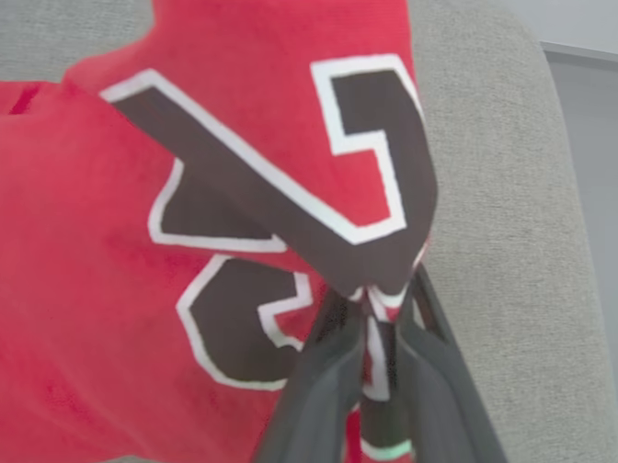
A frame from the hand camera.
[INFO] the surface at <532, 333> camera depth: 0.249 metres
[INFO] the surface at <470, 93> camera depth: 0.303 metres
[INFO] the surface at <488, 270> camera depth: 0.261 metres
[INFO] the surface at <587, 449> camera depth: 0.223 metres
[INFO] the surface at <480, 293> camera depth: 0.256 metres
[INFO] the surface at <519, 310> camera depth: 0.254 metres
